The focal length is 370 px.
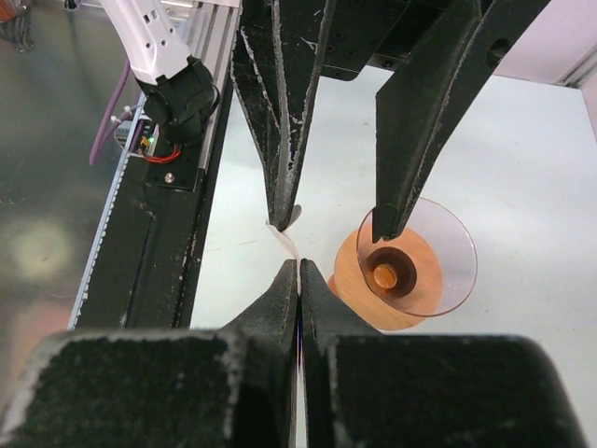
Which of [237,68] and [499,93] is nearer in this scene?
[237,68]

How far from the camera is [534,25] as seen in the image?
693 millimetres

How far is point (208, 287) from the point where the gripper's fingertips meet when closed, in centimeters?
38.1

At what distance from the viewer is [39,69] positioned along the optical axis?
1.979ft

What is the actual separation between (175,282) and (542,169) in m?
0.66

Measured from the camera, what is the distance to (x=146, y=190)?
540 mm

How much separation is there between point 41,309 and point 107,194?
17.5 centimetres

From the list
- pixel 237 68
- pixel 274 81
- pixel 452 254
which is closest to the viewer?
pixel 274 81

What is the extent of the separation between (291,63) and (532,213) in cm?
63.8

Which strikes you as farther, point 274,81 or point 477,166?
point 477,166

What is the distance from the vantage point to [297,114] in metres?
0.12

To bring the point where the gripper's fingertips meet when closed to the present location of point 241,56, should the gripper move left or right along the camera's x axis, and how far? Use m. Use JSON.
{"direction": "left", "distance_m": 0.026}

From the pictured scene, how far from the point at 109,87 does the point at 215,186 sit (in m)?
0.26

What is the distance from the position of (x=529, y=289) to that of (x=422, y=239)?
0.952 feet

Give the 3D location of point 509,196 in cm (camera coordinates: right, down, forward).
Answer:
(35.8, -5.1, 62.5)

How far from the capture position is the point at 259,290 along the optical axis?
508 mm

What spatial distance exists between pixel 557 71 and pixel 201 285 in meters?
0.85

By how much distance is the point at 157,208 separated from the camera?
1.742 feet

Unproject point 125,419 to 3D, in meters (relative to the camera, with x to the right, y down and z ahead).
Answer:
(-0.015, 0.016, 0.030)

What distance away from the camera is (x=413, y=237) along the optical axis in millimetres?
400

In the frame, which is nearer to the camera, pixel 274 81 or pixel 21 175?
pixel 274 81

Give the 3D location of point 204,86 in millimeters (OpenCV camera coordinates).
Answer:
(-131, -187, 488)

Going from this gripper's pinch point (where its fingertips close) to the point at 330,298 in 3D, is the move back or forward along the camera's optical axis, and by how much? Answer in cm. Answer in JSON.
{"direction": "back", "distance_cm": 4.7}

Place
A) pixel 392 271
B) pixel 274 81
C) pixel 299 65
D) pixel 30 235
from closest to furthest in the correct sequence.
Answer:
pixel 299 65, pixel 274 81, pixel 392 271, pixel 30 235

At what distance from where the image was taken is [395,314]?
1.223 feet

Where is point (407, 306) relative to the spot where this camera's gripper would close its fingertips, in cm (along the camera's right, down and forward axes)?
(10.9, 6.6, 22.5)

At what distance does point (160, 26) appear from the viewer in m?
0.41
